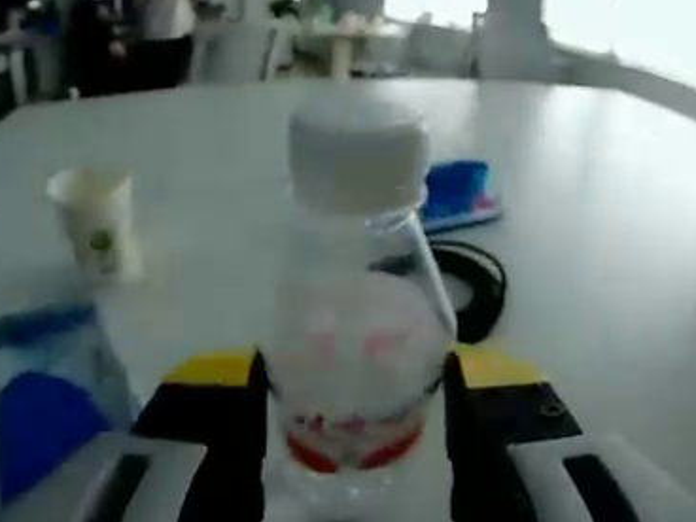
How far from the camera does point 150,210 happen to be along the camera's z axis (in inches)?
14.78

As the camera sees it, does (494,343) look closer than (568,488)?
No

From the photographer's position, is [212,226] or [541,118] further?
[541,118]

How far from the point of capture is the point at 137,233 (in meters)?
0.340

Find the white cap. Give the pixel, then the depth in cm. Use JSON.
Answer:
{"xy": [360, 156], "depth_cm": 8.0}

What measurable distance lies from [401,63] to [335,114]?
2.616 meters

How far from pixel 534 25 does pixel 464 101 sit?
83.8 centimetres

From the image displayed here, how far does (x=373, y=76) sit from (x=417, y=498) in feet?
8.517

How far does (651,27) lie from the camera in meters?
1.445

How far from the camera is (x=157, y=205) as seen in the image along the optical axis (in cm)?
38.7

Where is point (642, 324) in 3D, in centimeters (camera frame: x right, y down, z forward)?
(23.7, 6.6, 26.3)

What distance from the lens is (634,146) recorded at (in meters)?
0.699

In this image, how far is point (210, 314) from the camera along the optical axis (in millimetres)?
268

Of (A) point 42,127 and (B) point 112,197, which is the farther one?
(A) point 42,127

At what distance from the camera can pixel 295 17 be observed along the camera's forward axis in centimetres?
300.7

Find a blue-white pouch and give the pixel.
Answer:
[33,388]

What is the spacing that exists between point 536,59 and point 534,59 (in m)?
0.012

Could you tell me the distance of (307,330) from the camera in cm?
9.0

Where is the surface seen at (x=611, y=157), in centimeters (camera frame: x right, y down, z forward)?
(49.1, -16.6, 61.1)
